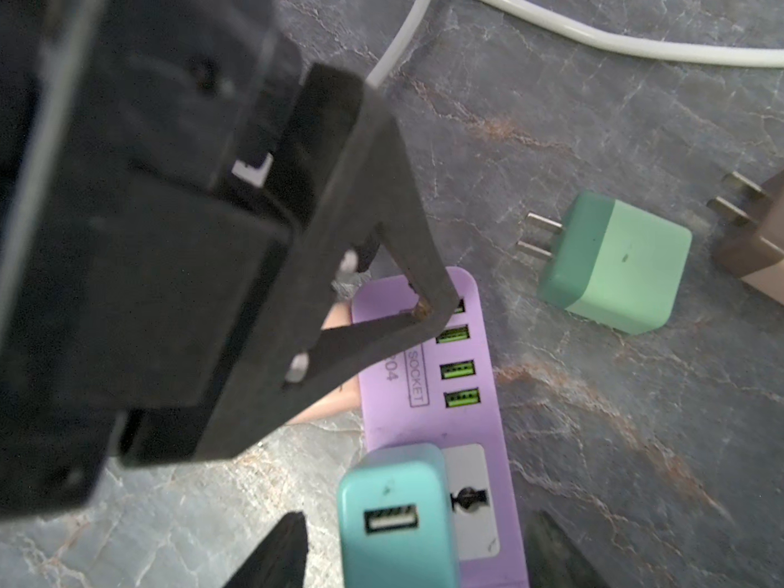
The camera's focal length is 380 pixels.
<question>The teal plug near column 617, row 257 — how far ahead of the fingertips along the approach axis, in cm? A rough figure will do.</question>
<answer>Approx. 8 cm.</answer>
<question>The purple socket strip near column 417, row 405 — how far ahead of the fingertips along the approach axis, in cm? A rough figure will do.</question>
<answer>Approx. 5 cm.</answer>
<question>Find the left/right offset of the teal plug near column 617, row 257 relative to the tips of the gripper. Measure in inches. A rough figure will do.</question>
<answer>About 3 in right, I think.</answer>
